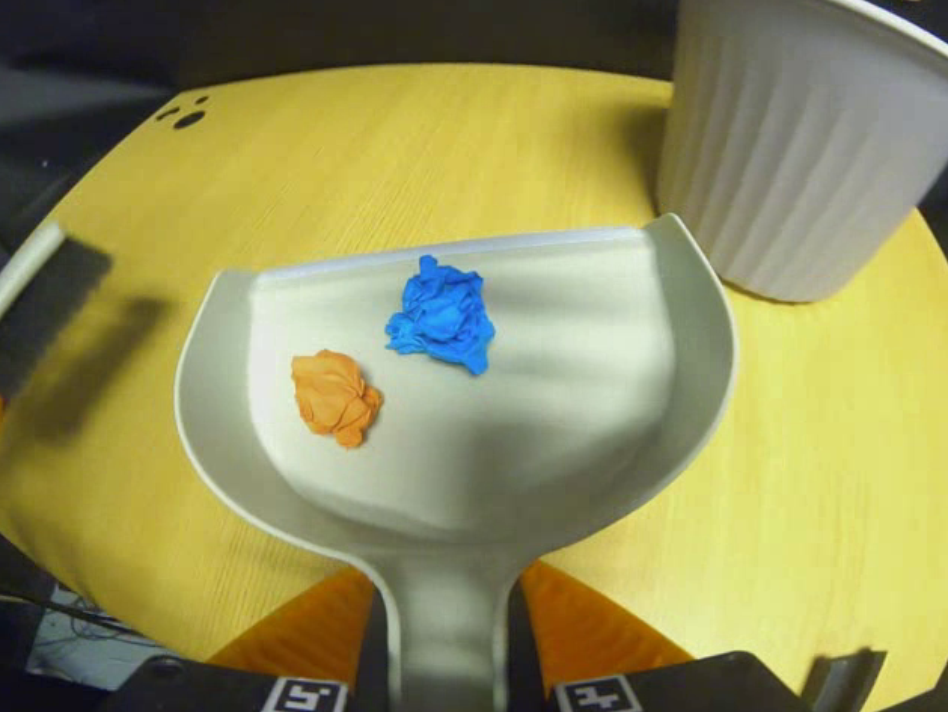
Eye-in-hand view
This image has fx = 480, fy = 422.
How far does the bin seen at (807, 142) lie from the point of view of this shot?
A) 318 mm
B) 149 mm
B) 149 mm
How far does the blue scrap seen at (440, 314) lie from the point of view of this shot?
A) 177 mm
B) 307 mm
A) 177 mm
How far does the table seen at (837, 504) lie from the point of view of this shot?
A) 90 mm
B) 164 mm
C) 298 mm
B) 164 mm
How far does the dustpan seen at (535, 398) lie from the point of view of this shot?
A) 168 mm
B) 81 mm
A) 168 mm
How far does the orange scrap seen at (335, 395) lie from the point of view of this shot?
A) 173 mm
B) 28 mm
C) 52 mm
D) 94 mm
A) 173 mm
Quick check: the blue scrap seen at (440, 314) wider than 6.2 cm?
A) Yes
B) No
B) No
